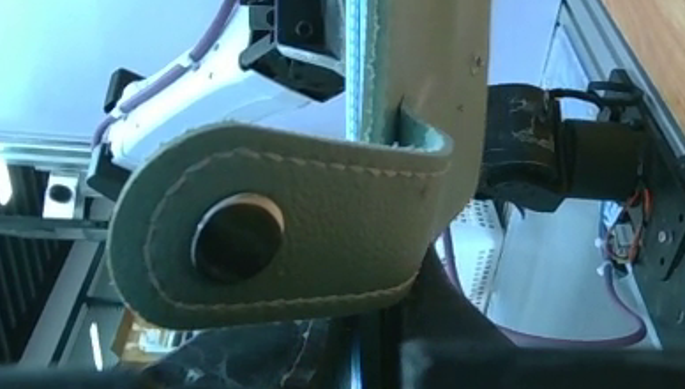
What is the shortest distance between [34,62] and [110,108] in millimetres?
360

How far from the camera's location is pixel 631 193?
571mm

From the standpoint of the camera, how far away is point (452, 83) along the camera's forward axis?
129 millimetres

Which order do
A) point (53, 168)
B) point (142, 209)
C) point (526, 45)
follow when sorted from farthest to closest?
1. point (53, 168)
2. point (526, 45)
3. point (142, 209)

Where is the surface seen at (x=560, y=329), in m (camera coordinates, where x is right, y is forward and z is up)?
(0.224, 0.768, -0.137)

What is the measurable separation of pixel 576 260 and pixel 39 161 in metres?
0.644

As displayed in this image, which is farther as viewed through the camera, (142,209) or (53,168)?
(53,168)

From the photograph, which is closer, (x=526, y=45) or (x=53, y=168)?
(x=526, y=45)

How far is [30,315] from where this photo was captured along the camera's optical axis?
4.736 meters

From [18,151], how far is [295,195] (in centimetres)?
95.2

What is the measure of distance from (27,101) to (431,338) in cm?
92.2

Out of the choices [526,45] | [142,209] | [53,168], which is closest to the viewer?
[142,209]

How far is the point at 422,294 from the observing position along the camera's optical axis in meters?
0.104

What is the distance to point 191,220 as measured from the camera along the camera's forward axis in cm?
7.5

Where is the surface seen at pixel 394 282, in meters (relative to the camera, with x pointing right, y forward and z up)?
(0.007, 0.093, -0.010)

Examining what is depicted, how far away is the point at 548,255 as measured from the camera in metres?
0.827

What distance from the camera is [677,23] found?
0.542 m

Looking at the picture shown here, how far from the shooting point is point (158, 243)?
7.4 cm

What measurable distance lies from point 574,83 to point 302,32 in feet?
1.825

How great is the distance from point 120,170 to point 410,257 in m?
0.501

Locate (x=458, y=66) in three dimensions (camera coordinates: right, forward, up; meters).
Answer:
(0.020, 0.130, 0.022)

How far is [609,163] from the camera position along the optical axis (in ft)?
1.840
